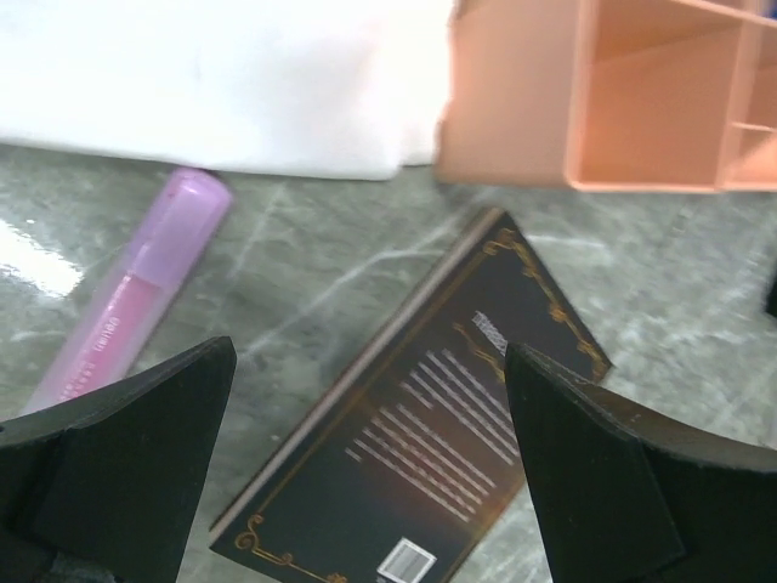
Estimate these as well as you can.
1. Counting objects from the left edge of the photo, would the book located at x=384, y=488 be counted before the pink marker located at x=130, y=300? Return JSON.
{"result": "no"}
2. To push the book located at x=384, y=488 toward the pink marker located at x=130, y=300, should I put my hand on the left or right side of the book located at x=384, y=488, as seen from the camera? Return JSON.
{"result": "right"}
3. Viewed upside down, would the pink marker located at x=130, y=300 look lower in the photo than the book located at x=384, y=488? Return JSON.
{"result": "yes"}
